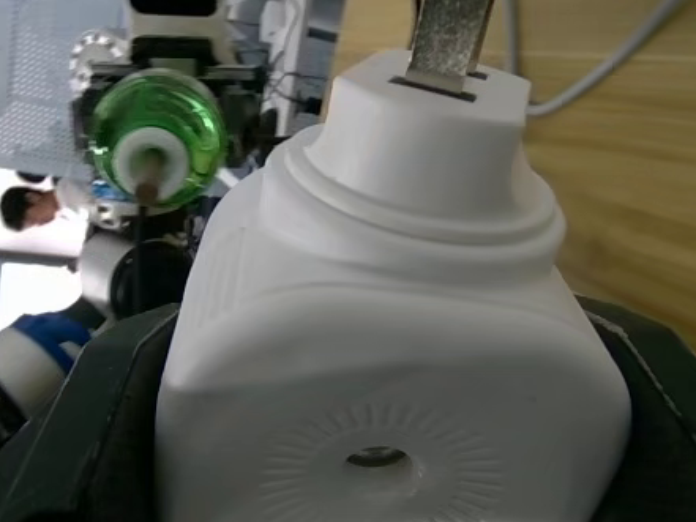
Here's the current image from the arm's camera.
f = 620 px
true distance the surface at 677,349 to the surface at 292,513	52 mm
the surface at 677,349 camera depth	77 mm
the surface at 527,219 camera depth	70 mm
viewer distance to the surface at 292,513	79 mm
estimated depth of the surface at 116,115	236 mm
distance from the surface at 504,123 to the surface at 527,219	12 mm
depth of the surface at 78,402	67 mm
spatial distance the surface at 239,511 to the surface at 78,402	25 mm
